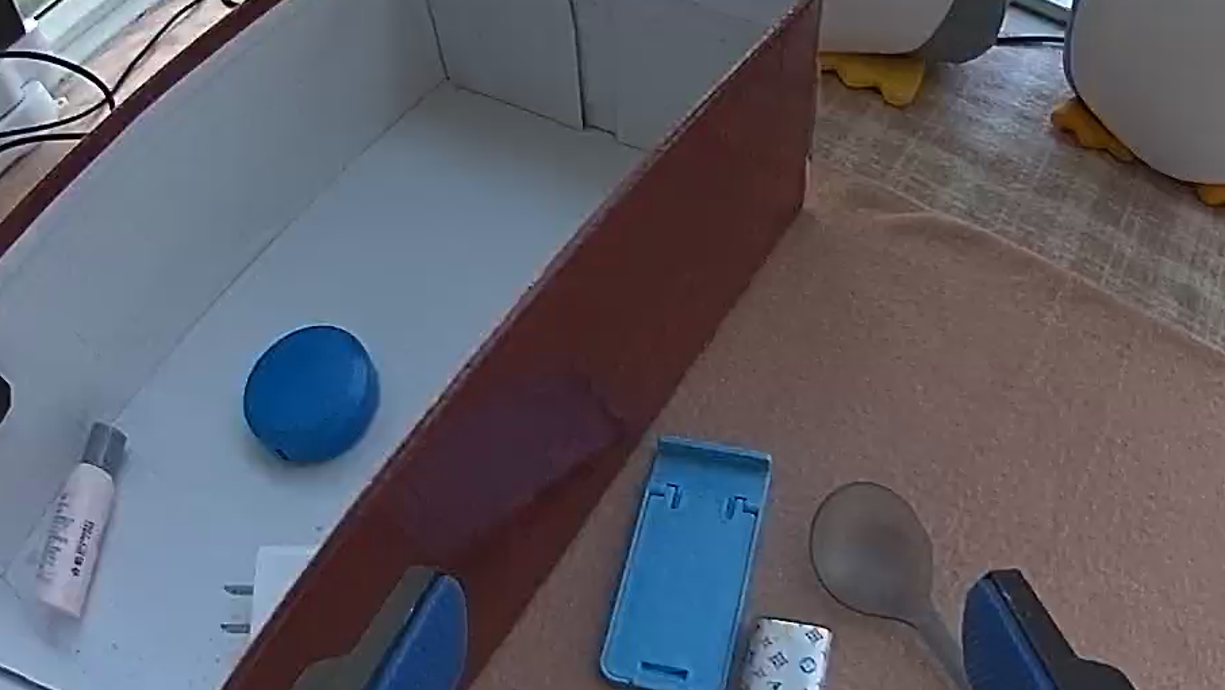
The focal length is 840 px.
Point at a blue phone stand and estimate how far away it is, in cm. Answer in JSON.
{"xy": [688, 562], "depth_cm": 24.1}
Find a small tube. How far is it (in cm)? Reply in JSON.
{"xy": [73, 521], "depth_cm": 22.6}
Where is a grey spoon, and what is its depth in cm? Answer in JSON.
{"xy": [875, 551], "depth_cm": 24.4}
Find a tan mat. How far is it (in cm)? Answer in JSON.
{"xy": [1113, 448], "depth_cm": 26.4}
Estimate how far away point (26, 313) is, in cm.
21.3
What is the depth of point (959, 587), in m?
0.239
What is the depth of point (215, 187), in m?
0.276
